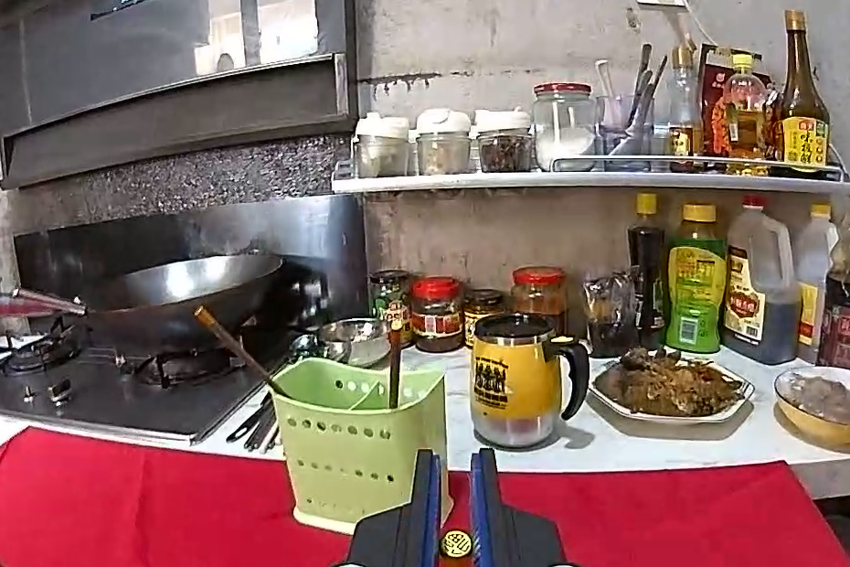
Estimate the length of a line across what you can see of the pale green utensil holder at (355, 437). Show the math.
True size ≈ 14.1 cm
Edges: (282, 446), (446, 446)
Apparent size = 446 - 282 = 164 px
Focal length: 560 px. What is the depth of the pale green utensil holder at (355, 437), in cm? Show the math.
Depth = focal length · true size / apparent size = 560 · 14.1 / 164 = 48.1 cm
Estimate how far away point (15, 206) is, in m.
1.04
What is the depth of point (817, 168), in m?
0.69
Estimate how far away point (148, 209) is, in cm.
99.6
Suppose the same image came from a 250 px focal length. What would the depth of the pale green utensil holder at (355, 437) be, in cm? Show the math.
Depth = focal length · true size / apparent size = 250 · 14.1 / 164 = 21.5 cm
